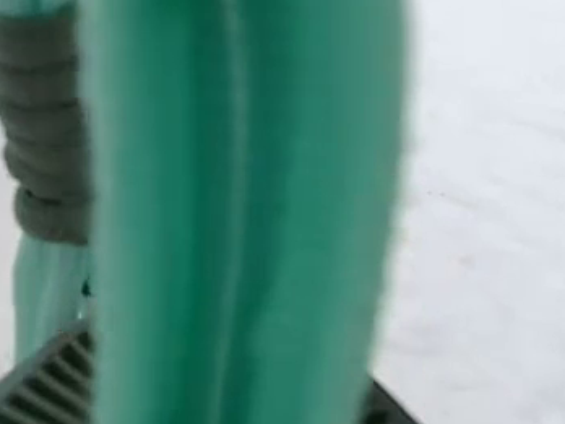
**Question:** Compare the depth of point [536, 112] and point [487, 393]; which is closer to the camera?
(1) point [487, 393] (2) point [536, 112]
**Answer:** 1

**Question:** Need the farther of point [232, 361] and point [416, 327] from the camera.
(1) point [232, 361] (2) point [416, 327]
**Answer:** 2

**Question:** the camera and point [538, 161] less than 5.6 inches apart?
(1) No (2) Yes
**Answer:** 1

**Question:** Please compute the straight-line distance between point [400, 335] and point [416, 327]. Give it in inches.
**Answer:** 0.3 inches

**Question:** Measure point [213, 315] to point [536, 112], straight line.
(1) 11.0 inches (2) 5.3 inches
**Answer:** 1

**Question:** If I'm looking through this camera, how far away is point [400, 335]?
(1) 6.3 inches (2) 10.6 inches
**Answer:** 2

